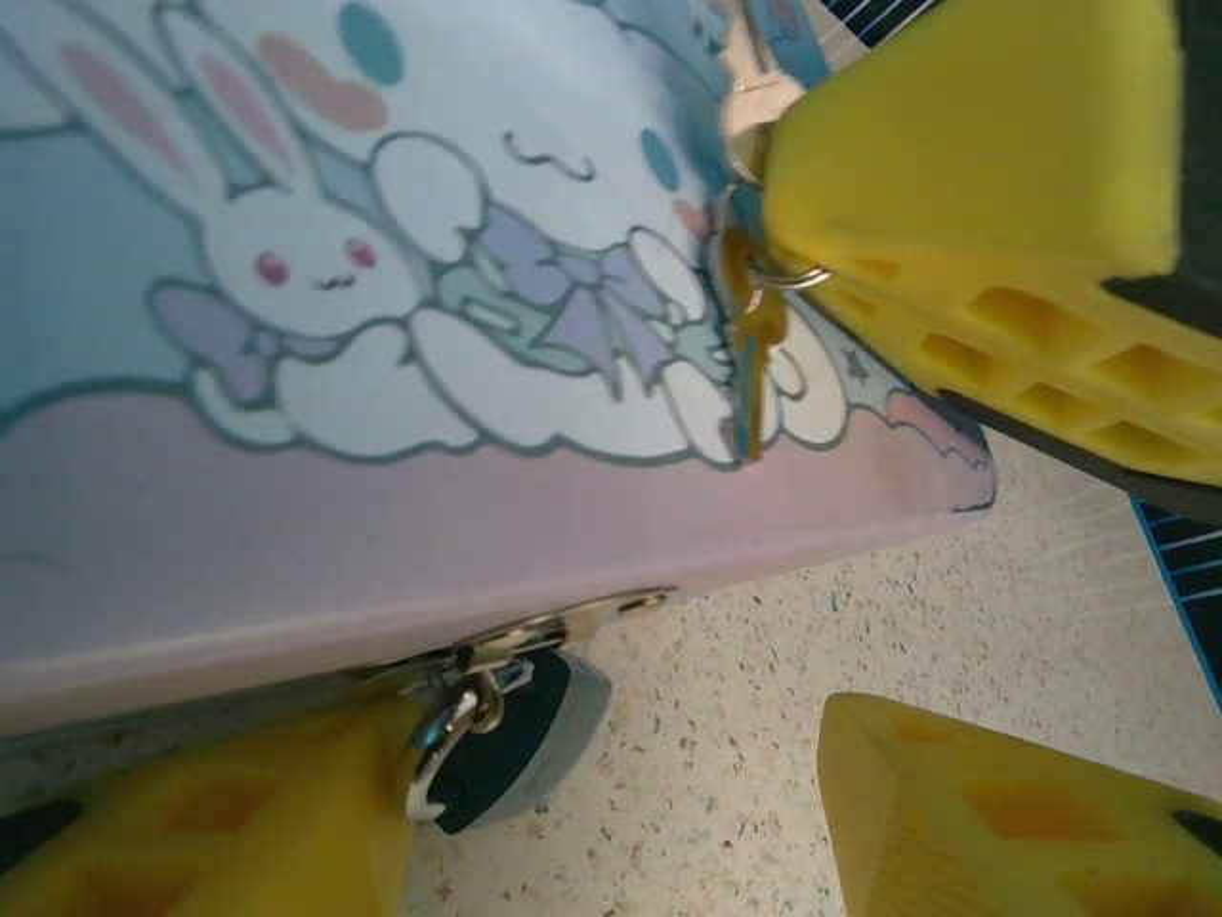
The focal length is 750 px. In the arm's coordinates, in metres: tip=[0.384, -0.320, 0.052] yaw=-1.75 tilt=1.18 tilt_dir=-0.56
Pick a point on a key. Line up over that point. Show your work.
Key: at (747, 373)
Going straight down, the gripper lands at: (553, 745)
Offset right in the picture ≈ -0.017 m (measured parallel to the ground, though from here the point appears right of the landing spot)
Offset up in the picture ≈ 0.026 m
Picture right, in the arm's axes = (cos(yaw), sin(yaw)) = (cos(-1.75), sin(-1.75)) = (-0.178, -0.984)
Picture up, in the arm's axes = (-sin(yaw), cos(yaw)) = (0.984, -0.178)
Move = offset right * picture right + offset up * picture up = -0.017 * (-0.178, -0.984) + 0.026 * (0.984, -0.178) = (0.029, 0.012) m
Goal = tip + move = (0.384, -0.320) + (0.029, 0.012) = (0.413, -0.308) m
Length of the move = sqrt(0.029^2 + 0.012^2) = 0.031 m
Lined up before the move (within 0.02 m)? 0.031 >= 0.02, so no
